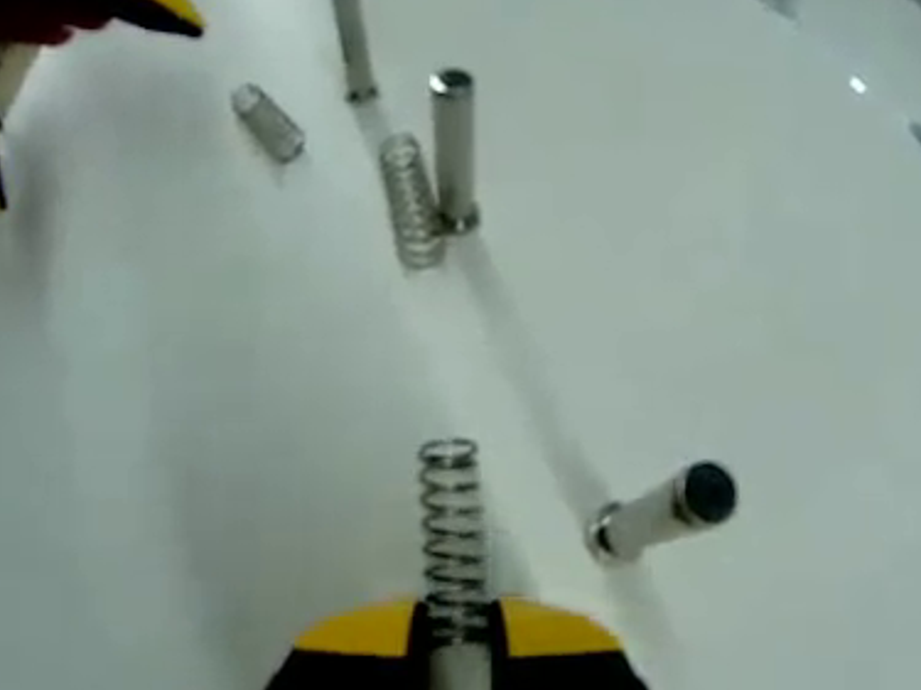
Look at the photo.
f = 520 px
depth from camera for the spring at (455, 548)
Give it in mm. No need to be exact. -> 125
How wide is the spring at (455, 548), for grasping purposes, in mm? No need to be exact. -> 16
